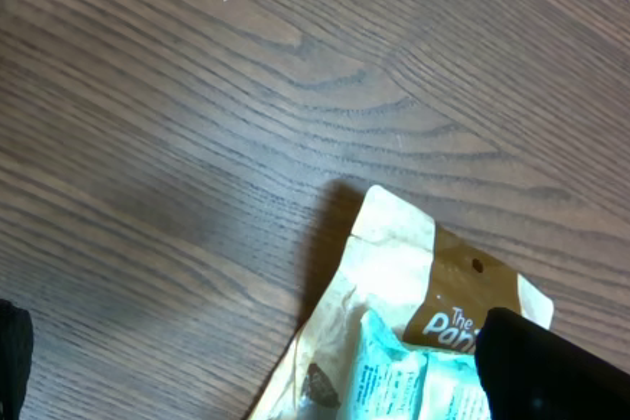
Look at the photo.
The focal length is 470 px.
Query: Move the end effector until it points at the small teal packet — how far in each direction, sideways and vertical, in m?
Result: Shift it 0.078 metres right and 0.113 metres down.
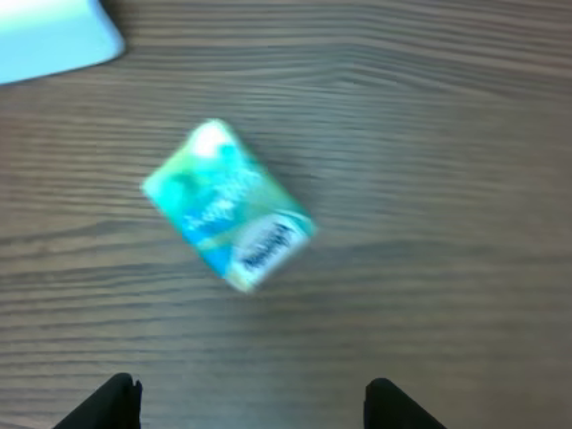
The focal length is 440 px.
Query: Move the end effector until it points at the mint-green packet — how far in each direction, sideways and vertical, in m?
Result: Shift it 0.016 metres left and 0.001 metres up.
